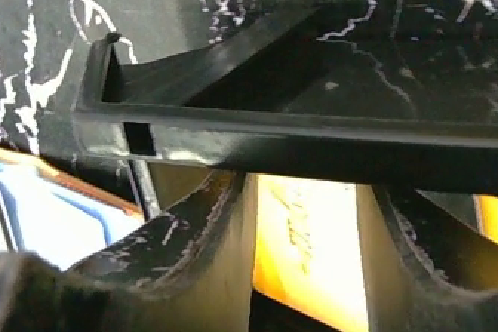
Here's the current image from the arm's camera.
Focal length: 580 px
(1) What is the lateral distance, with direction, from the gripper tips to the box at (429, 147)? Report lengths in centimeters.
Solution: Right 1.9 centimeters
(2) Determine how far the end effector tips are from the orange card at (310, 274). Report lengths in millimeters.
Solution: Roughly 55 millimeters
